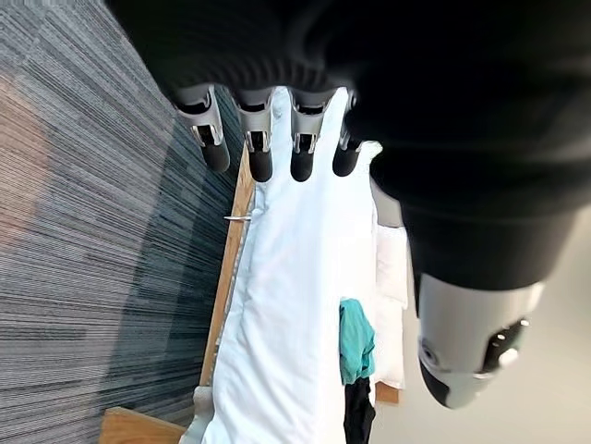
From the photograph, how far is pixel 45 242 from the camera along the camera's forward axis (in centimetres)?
64.7

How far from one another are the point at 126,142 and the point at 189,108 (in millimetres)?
891

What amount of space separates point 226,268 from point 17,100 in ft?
1.890

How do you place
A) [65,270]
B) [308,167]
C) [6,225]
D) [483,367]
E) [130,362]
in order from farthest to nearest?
[130,362], [65,270], [6,225], [308,167], [483,367]

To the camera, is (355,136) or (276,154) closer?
(355,136)

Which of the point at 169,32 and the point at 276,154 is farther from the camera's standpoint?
the point at 276,154

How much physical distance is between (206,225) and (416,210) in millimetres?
1184

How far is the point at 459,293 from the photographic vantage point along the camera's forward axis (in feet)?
0.252

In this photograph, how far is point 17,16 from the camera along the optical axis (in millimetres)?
579

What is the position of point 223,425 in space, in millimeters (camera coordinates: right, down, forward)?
(-167, 402, 623)

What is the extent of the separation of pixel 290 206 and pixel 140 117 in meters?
0.554

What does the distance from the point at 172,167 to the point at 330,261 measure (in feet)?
2.185

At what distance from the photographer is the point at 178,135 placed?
102.7 cm

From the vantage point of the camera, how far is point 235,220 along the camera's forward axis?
0.846 meters

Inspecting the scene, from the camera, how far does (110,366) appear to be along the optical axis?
0.797 m

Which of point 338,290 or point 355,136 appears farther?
point 338,290

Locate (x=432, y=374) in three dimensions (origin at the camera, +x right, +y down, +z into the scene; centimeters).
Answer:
(4.9, 5.0, 10.7)

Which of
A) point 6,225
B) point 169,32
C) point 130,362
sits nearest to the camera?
point 169,32

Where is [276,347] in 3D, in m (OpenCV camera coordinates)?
(-0.057, 0.249, 0.663)

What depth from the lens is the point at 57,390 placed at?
26.43 inches

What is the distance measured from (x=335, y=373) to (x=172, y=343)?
24.61 inches

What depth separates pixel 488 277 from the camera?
7.0 cm

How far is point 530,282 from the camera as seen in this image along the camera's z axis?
68 mm
